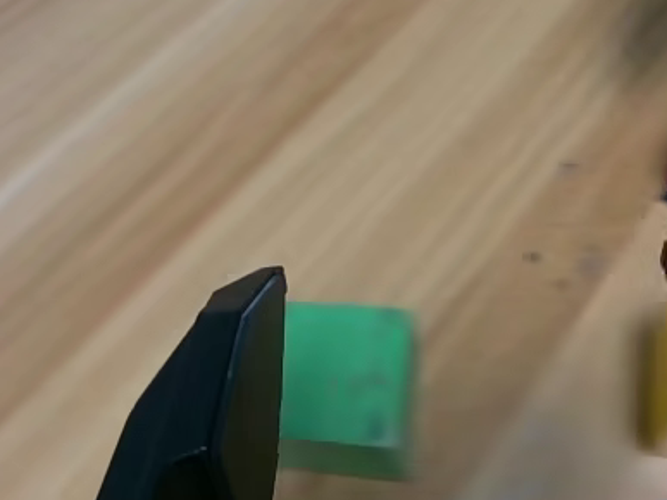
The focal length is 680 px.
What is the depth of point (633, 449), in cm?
20.8
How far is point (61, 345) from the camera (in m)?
0.25
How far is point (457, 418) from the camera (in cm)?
21.9
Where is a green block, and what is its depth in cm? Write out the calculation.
Position in the image: (349, 350)
Endpoints: (343, 473), (351, 306)
Span in pixels = sqrt((351 - 343)^2 + (473 - 306)^2) = 167 px
Real span: about 4.9 cm
Depth = focal length * real span / span in pixels = 680 * 4.9 / 167 = 20.0 cm
